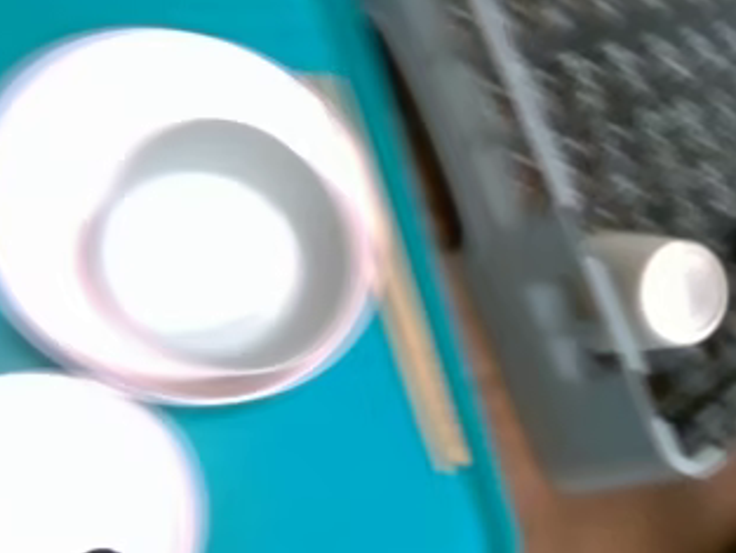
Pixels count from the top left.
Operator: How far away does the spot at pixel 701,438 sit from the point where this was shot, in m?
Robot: ~0.430m.
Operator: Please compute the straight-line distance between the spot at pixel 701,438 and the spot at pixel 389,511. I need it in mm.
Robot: ~191mm.
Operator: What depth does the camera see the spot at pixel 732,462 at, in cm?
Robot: ~55.1cm.
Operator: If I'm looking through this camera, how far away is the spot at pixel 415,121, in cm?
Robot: ~48.6cm.
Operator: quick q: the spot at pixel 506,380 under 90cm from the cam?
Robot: Yes.
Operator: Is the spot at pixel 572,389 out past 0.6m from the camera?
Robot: No.
